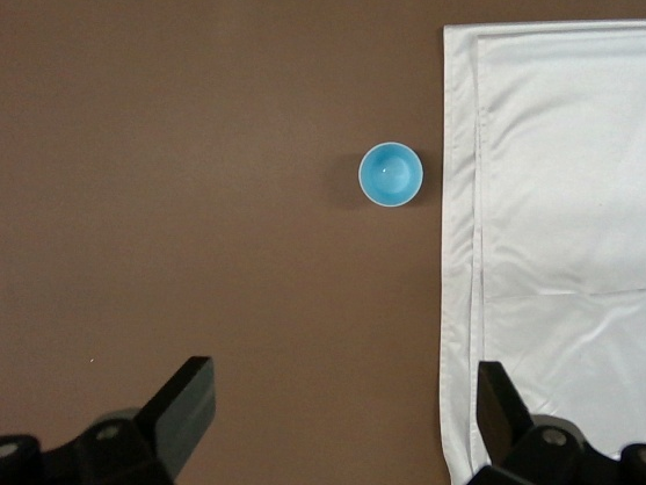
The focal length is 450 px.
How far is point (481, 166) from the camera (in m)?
0.612
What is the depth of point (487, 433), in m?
0.135
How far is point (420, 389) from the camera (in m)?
0.639
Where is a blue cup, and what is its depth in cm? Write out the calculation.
Location: (390, 171)
Edges: (358, 174), (422, 174)
Size in the image = 422 - 358 = 64 px
Actual size ≈ 8.3 cm
Distance from the camera = focal length * actual size / size in the image = 450 * 8.3 / 64 = 58.4 cm
